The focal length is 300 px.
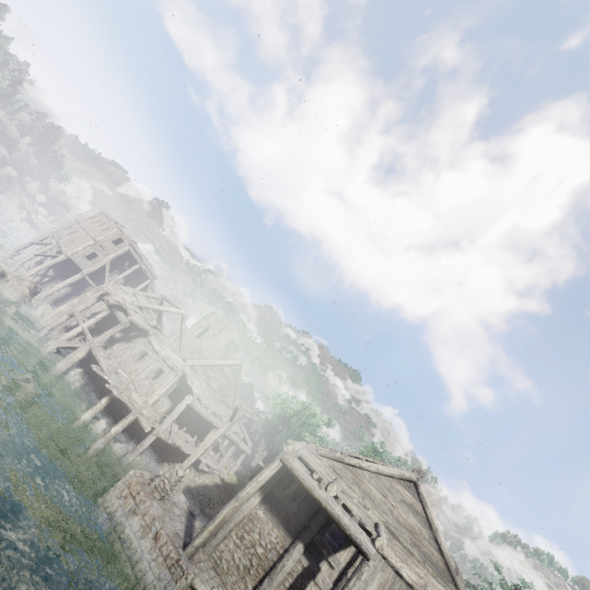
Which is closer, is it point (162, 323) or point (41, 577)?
point (41, 577)

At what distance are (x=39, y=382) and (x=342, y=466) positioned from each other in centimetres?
1546

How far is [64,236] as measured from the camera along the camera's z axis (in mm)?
32469

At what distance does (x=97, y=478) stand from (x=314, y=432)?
26.4 metres

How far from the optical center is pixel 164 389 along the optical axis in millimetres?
18188

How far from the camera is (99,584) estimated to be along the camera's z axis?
8.57 m

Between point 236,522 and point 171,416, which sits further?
point 171,416

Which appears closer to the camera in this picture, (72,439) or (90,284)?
(72,439)

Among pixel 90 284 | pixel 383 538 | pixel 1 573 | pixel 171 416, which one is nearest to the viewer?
pixel 1 573

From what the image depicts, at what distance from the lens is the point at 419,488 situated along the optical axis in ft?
42.1

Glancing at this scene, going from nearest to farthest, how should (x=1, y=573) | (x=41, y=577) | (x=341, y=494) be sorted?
1. (x=1, y=573)
2. (x=41, y=577)
3. (x=341, y=494)

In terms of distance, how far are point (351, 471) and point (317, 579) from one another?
13.3 ft

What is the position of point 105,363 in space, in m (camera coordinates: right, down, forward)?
(-11.20, 4.06, 17.44)

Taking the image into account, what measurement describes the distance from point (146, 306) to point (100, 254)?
981 cm

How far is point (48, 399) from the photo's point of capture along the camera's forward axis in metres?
14.6

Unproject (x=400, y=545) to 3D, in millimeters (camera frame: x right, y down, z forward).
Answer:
(4333, 10274, 12109)

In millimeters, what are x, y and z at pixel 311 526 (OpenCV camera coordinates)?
(675, 9701, 12344)

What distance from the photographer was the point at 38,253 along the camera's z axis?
30.4 m

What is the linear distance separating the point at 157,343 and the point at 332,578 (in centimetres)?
1659

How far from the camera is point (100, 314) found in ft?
68.2

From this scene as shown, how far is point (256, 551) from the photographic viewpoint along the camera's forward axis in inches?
482

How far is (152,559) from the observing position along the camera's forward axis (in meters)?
10.1

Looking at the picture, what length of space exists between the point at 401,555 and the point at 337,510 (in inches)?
145
